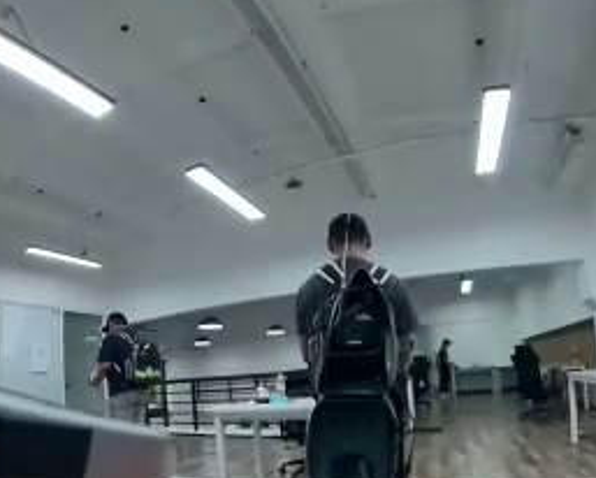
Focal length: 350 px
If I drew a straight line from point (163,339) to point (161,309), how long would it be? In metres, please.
I'd say 0.56 m.
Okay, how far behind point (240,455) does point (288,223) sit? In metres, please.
The gap is 1.84 m.
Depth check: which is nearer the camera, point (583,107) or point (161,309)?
That's point (583,107).
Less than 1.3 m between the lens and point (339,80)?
Nope
